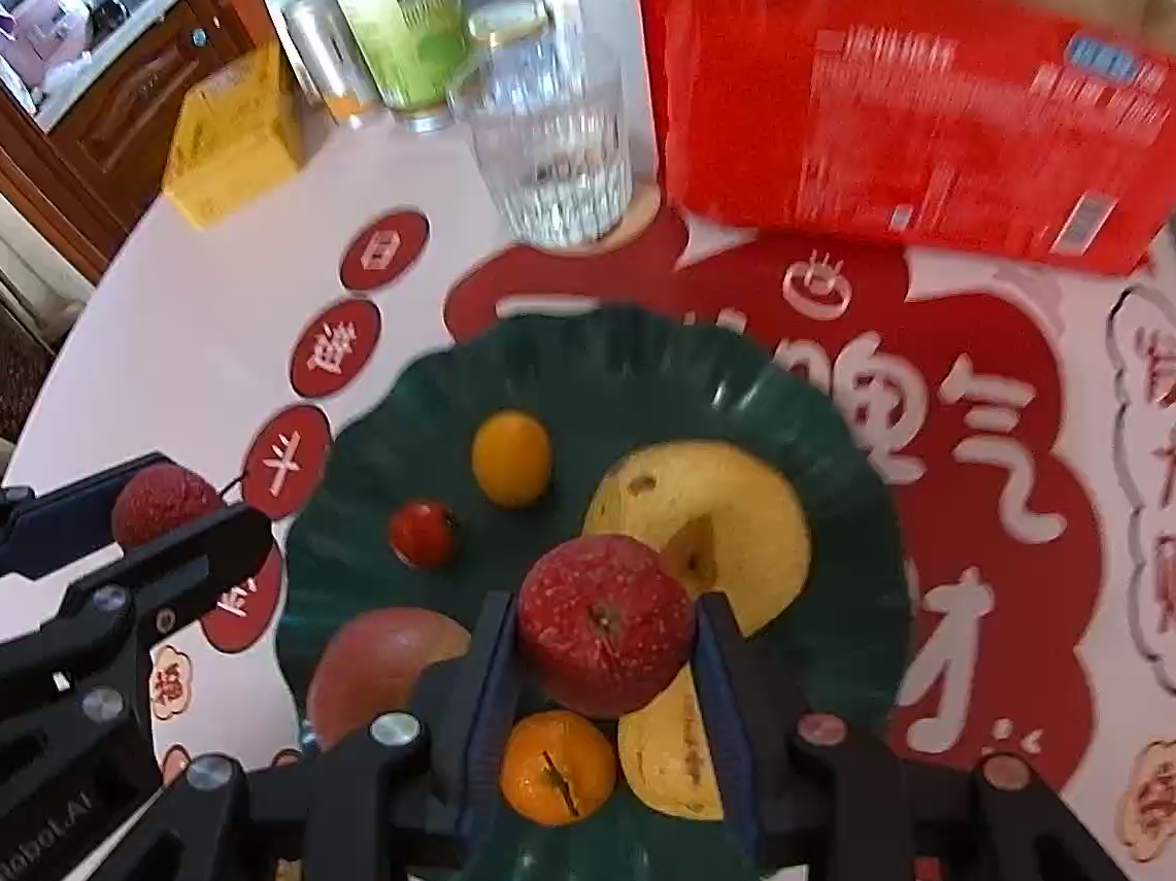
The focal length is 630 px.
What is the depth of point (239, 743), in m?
0.229
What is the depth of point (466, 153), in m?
0.364
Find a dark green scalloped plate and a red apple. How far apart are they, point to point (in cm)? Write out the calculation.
Dark green scalloped plate: at (616, 380), depth ≈ 25.8 cm
Red apple: at (605, 627), depth ≈ 10.2 cm
Gap in the image plane ≈ 5.7 cm
Depth gap = 25.8 - 10.2 = 15.6 cm
Distance = √(gap in the image plane² + depth gap²) = √(5.7² + 15.6²) = 16.6 cm
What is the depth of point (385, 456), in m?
0.255
